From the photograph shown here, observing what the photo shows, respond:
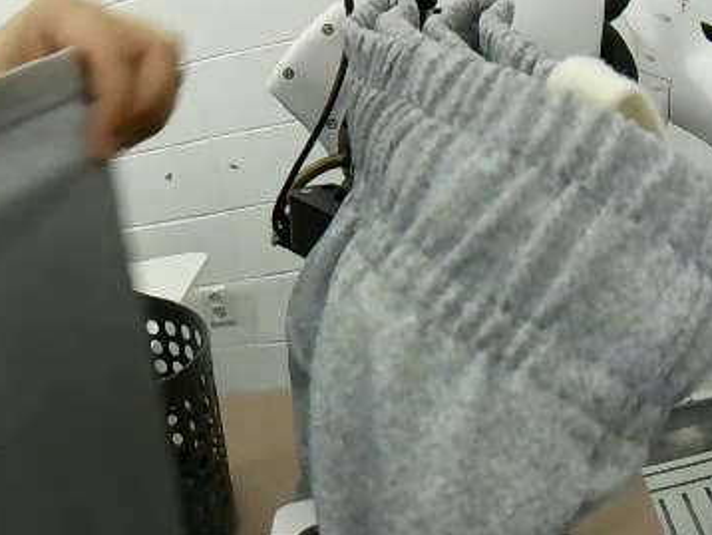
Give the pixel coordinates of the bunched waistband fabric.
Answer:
(498, 303)

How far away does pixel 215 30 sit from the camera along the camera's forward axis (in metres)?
1.542

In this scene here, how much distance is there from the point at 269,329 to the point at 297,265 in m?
0.252

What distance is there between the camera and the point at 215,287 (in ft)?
5.869

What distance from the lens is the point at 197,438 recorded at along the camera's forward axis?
1.796ft

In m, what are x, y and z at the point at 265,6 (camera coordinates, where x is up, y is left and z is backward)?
(0.582, 0.193, -1.523)

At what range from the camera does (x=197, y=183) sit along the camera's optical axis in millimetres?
1668

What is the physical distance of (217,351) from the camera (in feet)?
6.611

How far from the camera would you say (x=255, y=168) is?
164.9 centimetres

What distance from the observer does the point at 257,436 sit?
30.07 inches

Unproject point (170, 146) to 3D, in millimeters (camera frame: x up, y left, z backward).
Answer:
(286, 436, -1637)

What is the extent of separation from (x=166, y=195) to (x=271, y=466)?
3.631 ft

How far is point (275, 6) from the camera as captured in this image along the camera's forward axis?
4.999 ft
